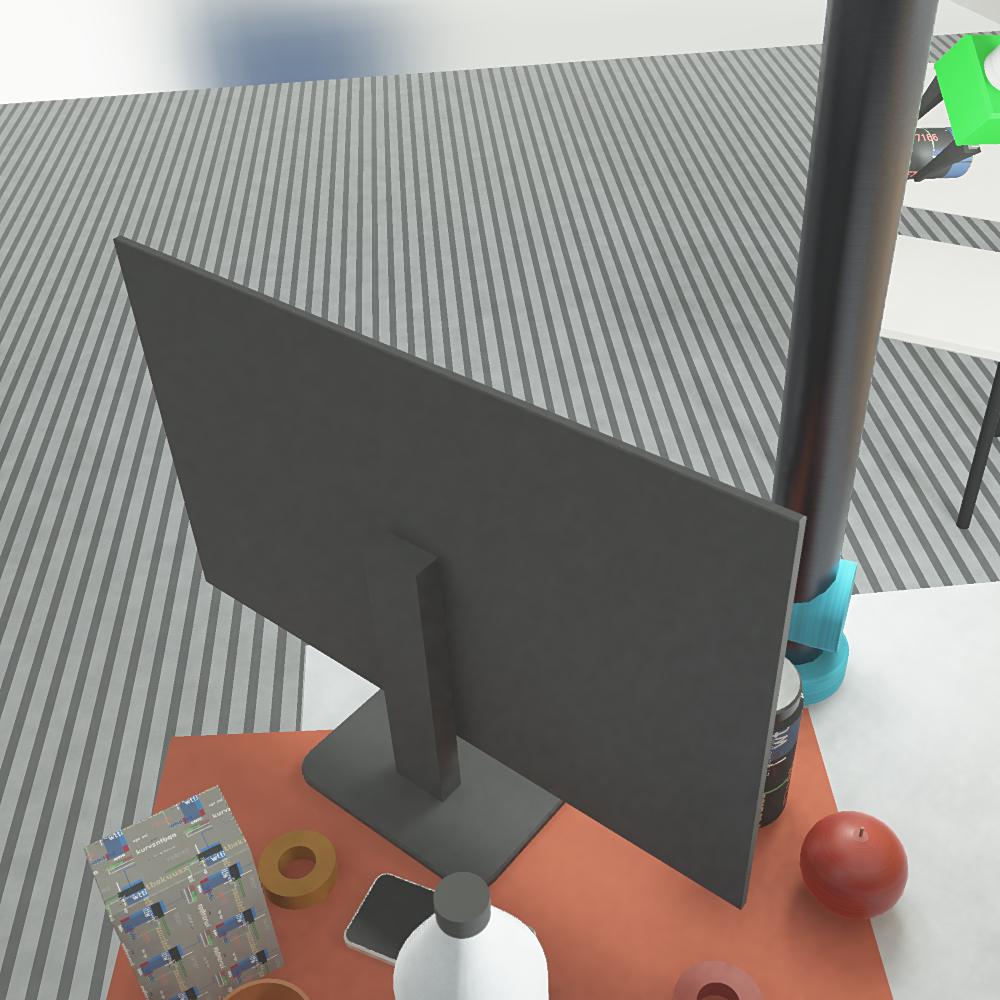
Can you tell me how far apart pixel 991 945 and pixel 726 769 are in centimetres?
31.3

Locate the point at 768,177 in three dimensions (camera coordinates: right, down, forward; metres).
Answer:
(0.924, -1.110, 4.063)

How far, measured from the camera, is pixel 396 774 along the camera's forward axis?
3.482 feet

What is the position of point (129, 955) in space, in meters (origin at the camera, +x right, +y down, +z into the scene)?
(-0.260, 0.320, 0.828)

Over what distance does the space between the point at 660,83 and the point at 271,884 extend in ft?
14.48

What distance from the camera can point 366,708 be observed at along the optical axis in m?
1.12

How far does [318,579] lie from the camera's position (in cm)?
102.3

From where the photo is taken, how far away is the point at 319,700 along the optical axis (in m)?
1.15

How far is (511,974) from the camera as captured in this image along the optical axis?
2.106 feet

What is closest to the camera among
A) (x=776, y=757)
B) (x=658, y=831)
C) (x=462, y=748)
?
(x=658, y=831)

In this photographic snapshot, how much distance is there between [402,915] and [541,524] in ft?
1.24

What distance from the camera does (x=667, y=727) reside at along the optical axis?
811mm

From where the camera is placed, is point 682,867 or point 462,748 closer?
point 682,867

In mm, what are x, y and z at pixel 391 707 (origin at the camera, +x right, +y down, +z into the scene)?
(-92, 176, 1002)

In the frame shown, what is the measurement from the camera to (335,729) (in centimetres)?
110.5

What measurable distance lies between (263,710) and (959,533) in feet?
5.04

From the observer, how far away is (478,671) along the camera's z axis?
932 millimetres

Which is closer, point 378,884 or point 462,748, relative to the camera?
point 378,884

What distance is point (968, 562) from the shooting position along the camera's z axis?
2.52 meters

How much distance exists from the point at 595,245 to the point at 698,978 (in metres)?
3.07

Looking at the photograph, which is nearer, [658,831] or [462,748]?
[658,831]

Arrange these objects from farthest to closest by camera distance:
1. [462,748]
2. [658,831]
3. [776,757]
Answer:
[462,748] → [776,757] → [658,831]

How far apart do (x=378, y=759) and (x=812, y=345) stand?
53.0 centimetres
